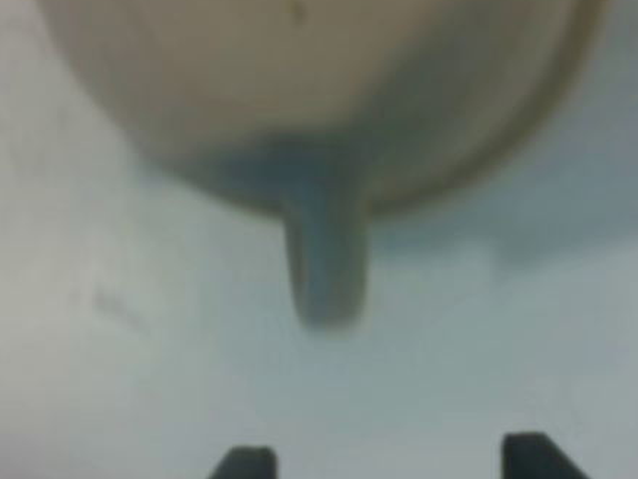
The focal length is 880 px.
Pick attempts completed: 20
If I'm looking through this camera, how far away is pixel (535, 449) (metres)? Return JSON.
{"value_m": 0.110}
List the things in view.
round beige object with a stubby protrusion, pale surface, two dark gripper tips
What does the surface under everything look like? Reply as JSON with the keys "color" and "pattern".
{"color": "pale bluish-grey", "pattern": "mostly plain"}
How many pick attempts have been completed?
20 pick attempts have been completed.
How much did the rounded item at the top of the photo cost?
I can't tell its price from a photo.
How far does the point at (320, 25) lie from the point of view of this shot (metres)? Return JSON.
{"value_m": 0.201}
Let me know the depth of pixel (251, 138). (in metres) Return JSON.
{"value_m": 0.207}
